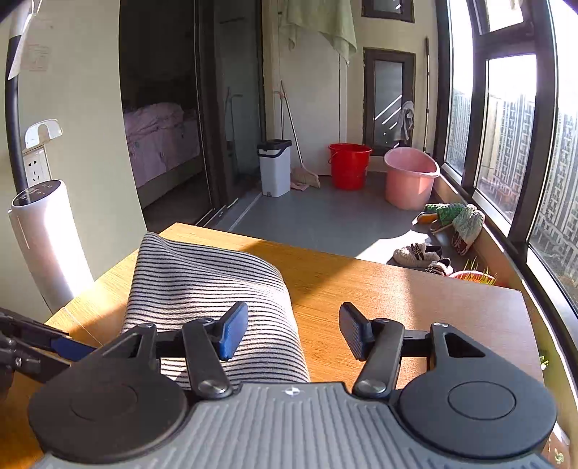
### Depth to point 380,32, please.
1.58 m.

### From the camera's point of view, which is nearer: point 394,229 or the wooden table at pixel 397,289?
The wooden table at pixel 397,289.

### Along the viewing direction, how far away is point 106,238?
0.66 m.

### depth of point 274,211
1.74 m.

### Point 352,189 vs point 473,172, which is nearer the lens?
Point 473,172.

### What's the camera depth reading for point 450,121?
1.73 m.

